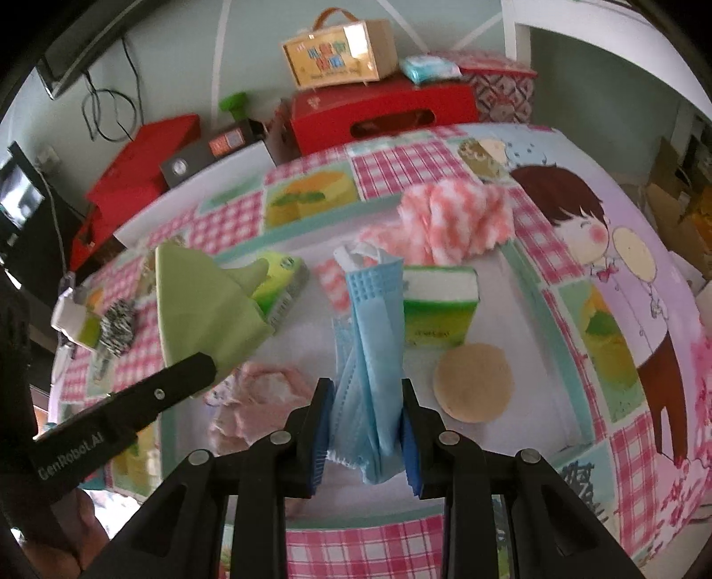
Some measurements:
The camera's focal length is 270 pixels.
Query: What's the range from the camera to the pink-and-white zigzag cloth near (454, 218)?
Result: Maybe 168 millimeters.
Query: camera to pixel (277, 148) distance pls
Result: 399 millimeters from the camera.
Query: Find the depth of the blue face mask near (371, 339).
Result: Roughly 91 millimeters from the viewpoint.
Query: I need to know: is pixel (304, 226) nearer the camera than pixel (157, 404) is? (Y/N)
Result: N
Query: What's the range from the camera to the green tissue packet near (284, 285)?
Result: The green tissue packet near (284, 285) sits about 204 millimeters away.
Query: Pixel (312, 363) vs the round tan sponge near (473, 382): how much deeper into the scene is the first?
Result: 43 millimeters more distance.
